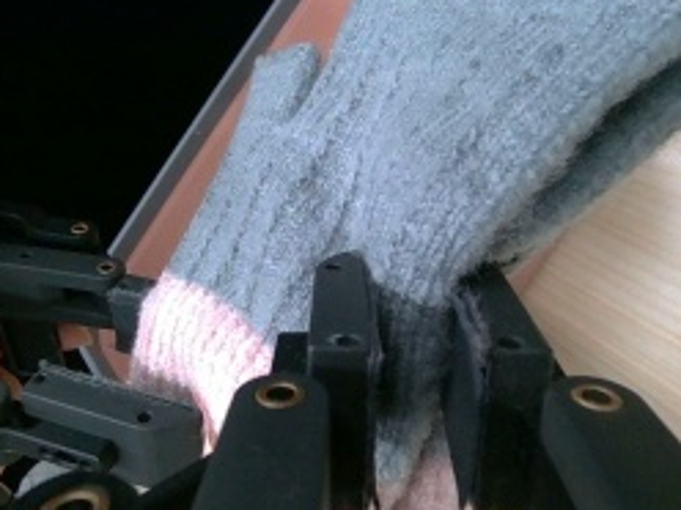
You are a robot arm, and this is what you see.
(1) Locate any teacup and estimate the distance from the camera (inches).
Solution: Not in frame
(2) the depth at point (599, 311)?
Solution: About 10.2 in
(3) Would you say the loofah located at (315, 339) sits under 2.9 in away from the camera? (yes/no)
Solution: No loofah in this image
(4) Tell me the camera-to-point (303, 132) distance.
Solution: About 5.6 in
